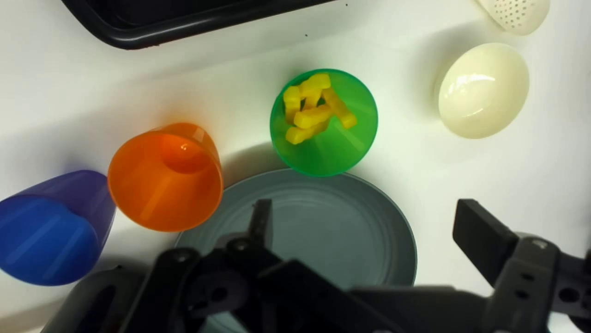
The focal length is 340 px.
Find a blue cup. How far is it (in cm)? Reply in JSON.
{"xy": [46, 236], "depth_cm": 29.3}
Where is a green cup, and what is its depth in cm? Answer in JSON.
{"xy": [351, 148], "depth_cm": 26.4}
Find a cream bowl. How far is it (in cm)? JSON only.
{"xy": [482, 93], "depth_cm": 31.7}
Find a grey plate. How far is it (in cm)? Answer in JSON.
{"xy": [341, 231], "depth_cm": 37.1}
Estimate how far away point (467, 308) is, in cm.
8.8
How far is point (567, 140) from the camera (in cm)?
36.2
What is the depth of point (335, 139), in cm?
28.5
